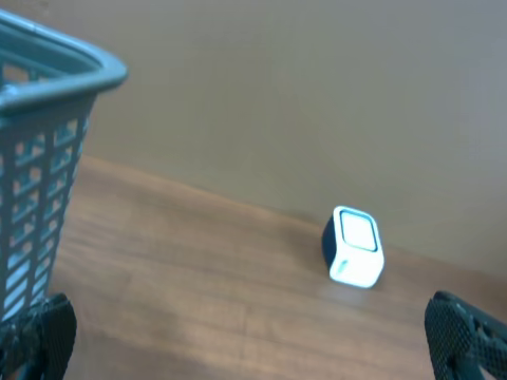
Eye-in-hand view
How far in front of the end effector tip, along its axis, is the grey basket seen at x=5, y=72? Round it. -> 26 centimetres
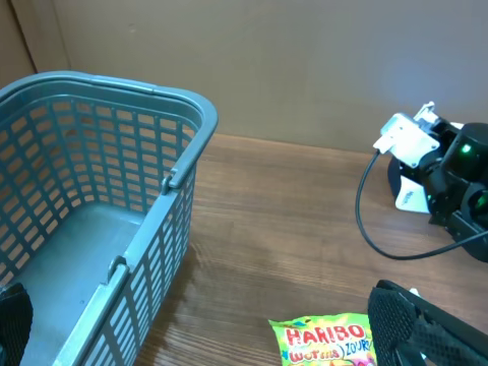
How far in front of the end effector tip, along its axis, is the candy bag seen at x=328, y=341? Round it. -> 23 centimetres
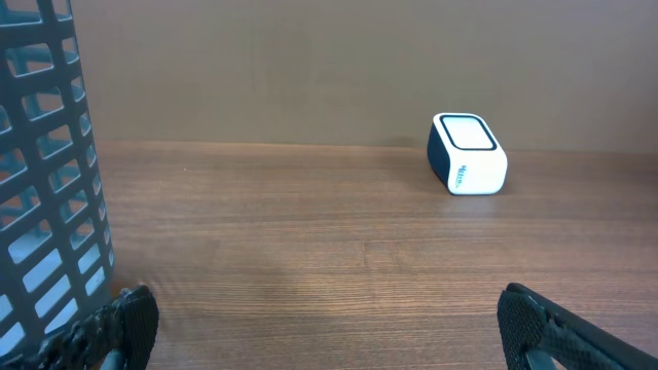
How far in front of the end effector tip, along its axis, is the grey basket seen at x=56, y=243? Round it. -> 10 centimetres
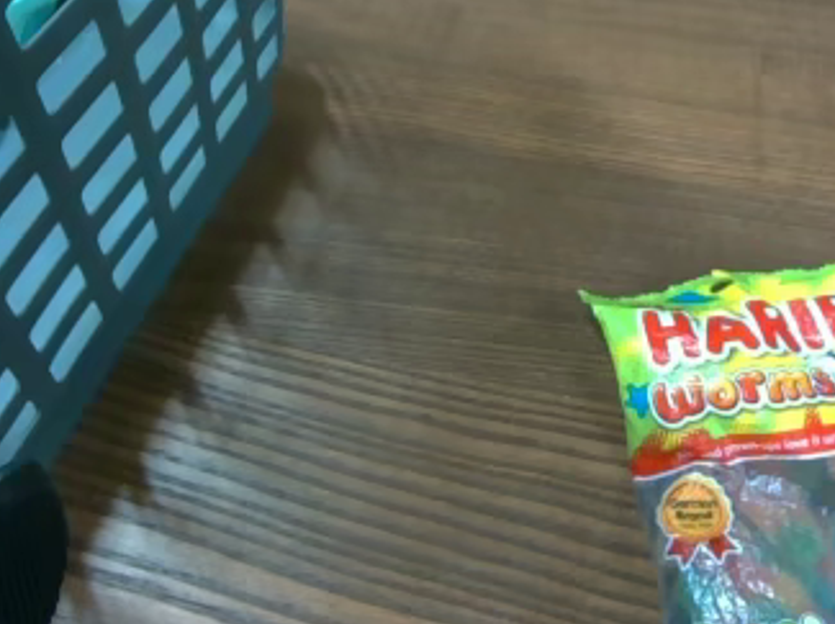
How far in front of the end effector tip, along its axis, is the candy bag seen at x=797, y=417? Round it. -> 15 centimetres
